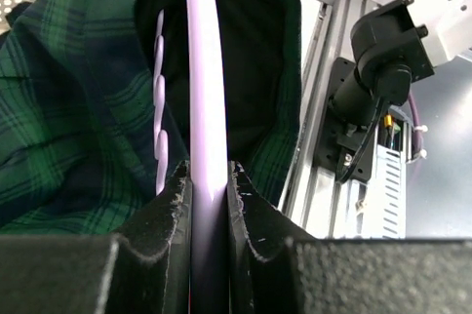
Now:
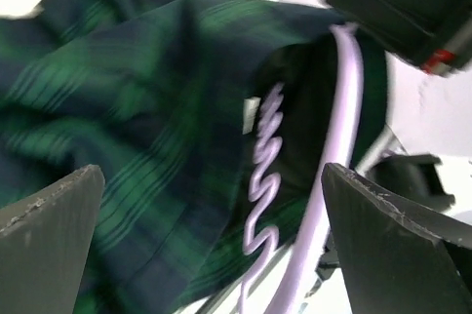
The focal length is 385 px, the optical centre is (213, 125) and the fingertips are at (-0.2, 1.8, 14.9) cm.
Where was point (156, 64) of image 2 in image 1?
[41, 120]
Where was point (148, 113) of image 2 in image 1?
[78, 162]
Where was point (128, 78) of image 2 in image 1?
[23, 154]
